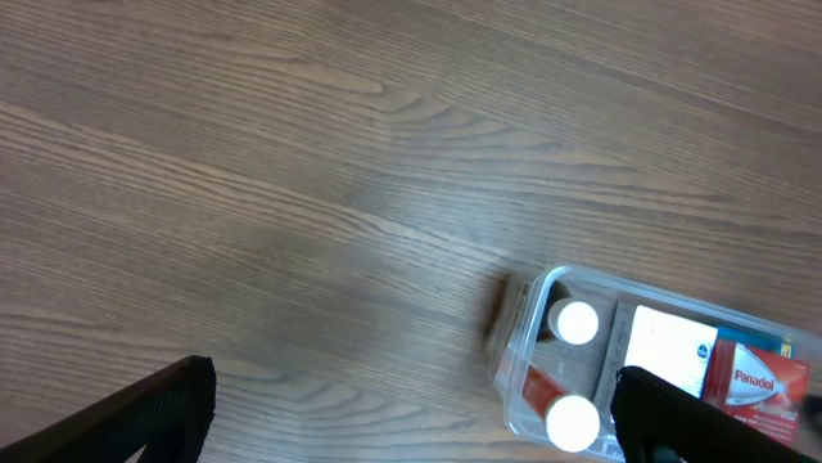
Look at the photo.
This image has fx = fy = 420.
What translation, sideways and vertical only, points the jaws at the red pack located at <758, 380>, in millimetres? Answer: right: 298 mm and down: 198 mm
How far do the fingertips need to slide left or right to match up with the white cap located at <572, 416>, in millimetres? Answer: right: 101 mm
From the gripper's perspective, how far above or below its aim is the white cap located at <572, 416>, in millimetres? Answer: down: 147 mm
How deep is the white cap located at <572, 416> relative to the fingertips, in the gripper's pointing direction, in millimetres? Answer: 114 mm
